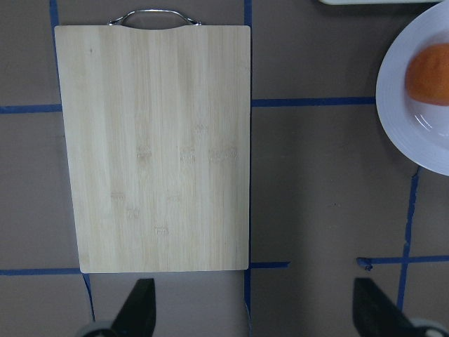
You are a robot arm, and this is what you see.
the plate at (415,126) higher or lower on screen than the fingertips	higher
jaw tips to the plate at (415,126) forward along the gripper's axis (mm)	295
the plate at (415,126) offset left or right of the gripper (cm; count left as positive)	-24
